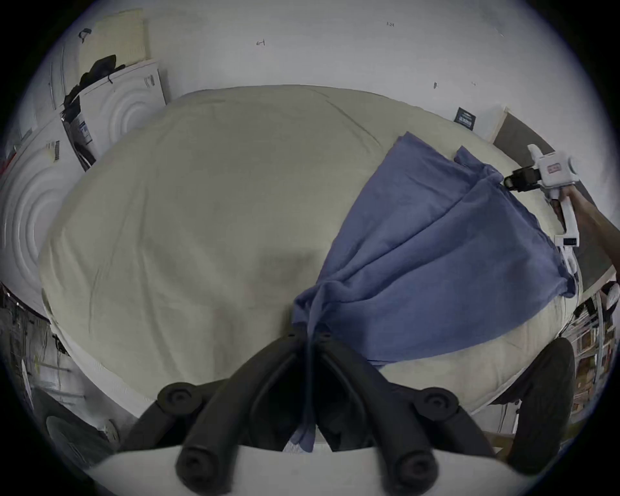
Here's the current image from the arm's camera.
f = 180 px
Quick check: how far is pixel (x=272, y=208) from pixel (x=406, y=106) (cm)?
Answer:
roughly 90.3 cm
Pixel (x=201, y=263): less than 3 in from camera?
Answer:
no
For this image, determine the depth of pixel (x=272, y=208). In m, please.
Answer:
roughly 0.171 m
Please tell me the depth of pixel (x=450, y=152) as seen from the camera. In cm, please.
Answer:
roughly 32.1 cm
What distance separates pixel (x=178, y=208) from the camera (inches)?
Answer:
roughly 6.6 in
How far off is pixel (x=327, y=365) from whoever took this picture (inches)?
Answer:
roughly 2.9 in
